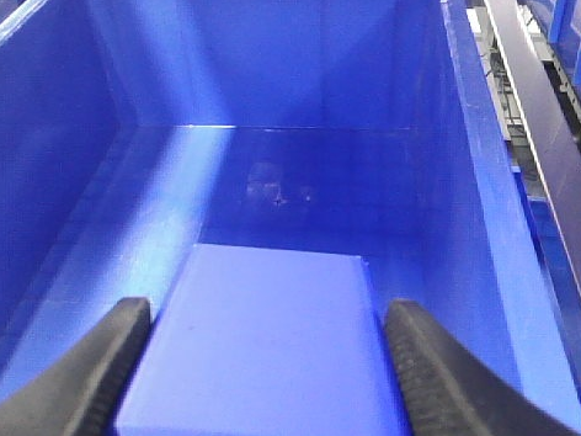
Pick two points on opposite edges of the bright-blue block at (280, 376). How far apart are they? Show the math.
Actual size ~ 4.1 cm
Edges: (136, 376), (392, 376)
Size in pixels = 392 - 136 = 256 px
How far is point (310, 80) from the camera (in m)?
0.609
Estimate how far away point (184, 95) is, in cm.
64.1
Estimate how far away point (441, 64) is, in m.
0.440
